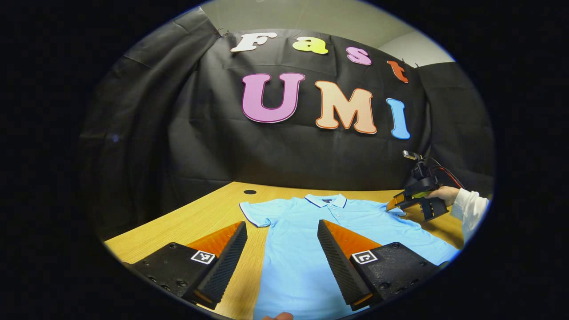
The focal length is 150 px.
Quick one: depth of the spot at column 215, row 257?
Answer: Somewhere near 65 mm.
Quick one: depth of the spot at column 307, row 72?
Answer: Somewhere near 604 mm.
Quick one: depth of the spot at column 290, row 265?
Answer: Somewhere near 174 mm.
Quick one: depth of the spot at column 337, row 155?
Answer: Somewhere near 648 mm.
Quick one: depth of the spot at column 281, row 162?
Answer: Somewhere near 664 mm.
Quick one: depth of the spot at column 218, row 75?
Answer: Somewhere near 607 mm.
